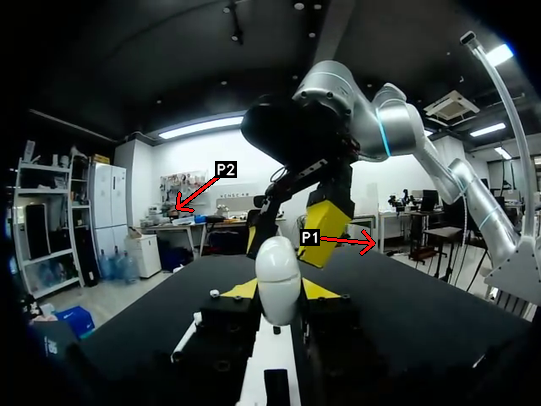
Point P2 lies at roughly 306 centimeters from the camera.
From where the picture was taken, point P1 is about 241 centimeters away.
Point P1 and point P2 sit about 353 centimeters from each other.
